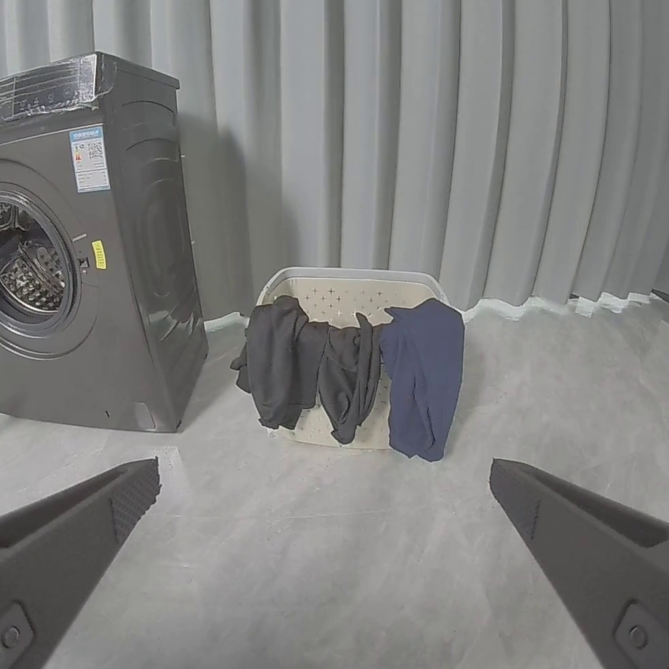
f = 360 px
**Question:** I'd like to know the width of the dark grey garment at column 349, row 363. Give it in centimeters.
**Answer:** 10.8 centimeters.

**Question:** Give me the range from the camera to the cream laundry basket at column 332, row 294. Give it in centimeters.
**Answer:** 88.3 centimeters.

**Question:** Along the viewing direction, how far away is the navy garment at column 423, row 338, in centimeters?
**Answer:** 58.7 centimeters.

